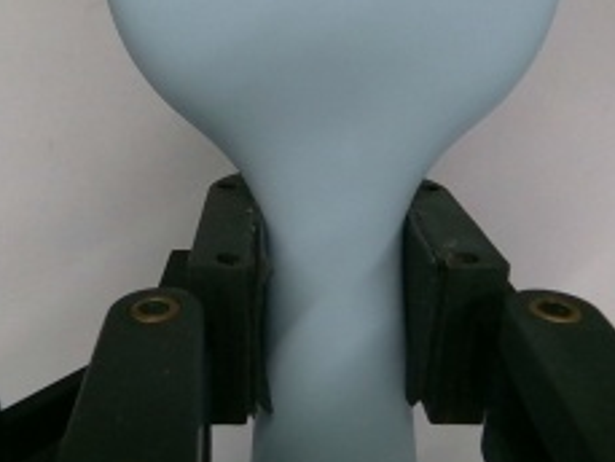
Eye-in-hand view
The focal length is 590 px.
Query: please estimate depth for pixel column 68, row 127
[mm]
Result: The distance between the lens and pixel column 68, row 127 is 170 mm.
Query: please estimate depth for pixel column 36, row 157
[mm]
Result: The distance between the lens and pixel column 36, row 157 is 167 mm.
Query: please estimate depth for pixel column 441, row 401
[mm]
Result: The distance between the lens and pixel column 441, row 401 is 87 mm.
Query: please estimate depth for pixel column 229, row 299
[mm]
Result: The distance between the lens and pixel column 229, row 299 is 78 mm.
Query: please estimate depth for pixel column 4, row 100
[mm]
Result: The distance between the lens and pixel column 4, row 100 is 173 mm.
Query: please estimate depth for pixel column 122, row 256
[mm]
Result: The distance between the lens and pixel column 122, row 256 is 157 mm.
